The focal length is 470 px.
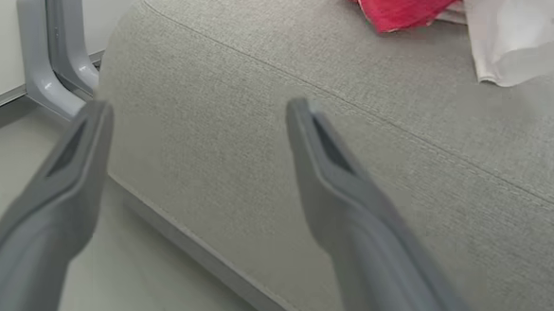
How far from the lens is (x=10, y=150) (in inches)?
27.48

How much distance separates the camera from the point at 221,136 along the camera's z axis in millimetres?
416

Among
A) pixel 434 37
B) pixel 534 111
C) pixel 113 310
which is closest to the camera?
pixel 534 111

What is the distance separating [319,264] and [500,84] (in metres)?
0.21

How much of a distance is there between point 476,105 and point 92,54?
2.260 feet

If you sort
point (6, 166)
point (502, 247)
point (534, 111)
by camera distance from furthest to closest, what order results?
point (6, 166), point (534, 111), point (502, 247)

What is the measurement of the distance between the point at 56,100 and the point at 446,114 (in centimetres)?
59.8

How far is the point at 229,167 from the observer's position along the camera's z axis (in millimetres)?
425

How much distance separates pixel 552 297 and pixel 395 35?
22.2 centimetres

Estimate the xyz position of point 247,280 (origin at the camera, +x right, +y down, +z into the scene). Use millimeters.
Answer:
(-30, 124, 490)

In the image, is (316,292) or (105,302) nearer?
(316,292)

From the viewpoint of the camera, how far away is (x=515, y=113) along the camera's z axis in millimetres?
360

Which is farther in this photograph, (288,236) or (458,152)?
(288,236)

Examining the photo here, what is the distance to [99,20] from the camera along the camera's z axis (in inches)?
30.72

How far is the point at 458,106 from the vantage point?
36.1 centimetres

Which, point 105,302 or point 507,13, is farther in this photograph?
point 105,302

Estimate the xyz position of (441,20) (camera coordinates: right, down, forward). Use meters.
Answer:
(0.154, -0.127, 0.437)

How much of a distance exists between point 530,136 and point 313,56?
6.53 inches

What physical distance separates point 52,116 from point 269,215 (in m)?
0.54

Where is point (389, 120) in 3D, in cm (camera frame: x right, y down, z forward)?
(8.3, -2.7, 35.7)

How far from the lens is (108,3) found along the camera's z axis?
77.6cm

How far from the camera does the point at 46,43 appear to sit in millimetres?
707

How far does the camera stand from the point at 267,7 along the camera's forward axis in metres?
0.43
